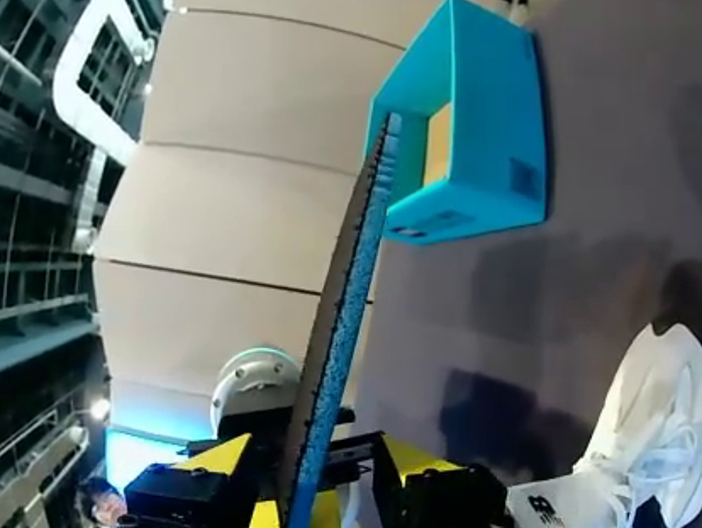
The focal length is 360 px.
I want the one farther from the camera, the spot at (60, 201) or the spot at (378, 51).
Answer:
The spot at (60, 201) is the more distant one.
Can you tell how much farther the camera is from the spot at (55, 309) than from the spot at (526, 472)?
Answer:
4.82 m.
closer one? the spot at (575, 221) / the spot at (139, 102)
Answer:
Should be the spot at (575, 221).
